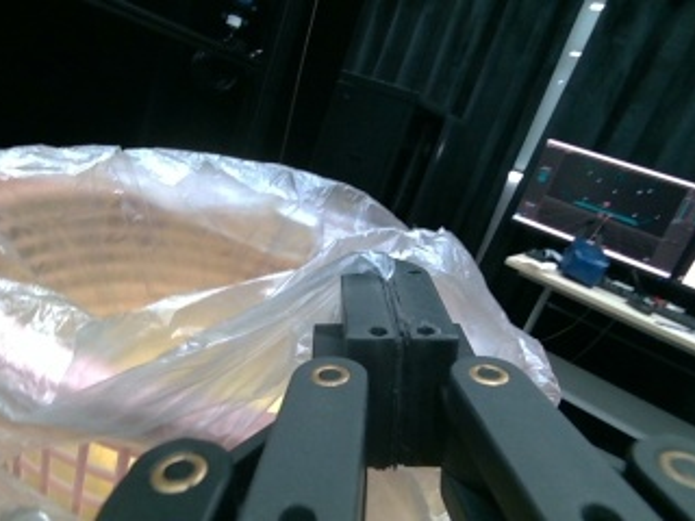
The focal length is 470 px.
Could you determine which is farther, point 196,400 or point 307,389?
point 196,400

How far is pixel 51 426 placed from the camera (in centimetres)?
9.1

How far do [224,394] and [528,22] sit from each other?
232.4 centimetres

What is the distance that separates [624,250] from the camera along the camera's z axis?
68.09 inches

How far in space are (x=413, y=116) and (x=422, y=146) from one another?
178 millimetres

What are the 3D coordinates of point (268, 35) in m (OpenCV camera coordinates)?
(-0.248, -0.701, 1.463)

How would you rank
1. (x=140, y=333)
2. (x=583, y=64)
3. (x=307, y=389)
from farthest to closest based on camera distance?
(x=583, y=64), (x=140, y=333), (x=307, y=389)

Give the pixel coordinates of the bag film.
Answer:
(98, 315)

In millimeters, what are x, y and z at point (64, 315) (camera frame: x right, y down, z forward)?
(-70, 14, 115)

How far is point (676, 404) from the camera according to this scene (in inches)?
68.69

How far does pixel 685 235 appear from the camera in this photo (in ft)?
5.42

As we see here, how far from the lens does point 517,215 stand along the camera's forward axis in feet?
6.18

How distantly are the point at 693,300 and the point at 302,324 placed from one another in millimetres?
1972

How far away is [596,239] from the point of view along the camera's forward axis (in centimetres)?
176.6

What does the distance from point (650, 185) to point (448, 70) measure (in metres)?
0.99

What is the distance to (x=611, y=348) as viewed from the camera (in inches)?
71.91

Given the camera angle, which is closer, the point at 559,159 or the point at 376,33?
the point at 559,159

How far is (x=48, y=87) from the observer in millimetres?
1210
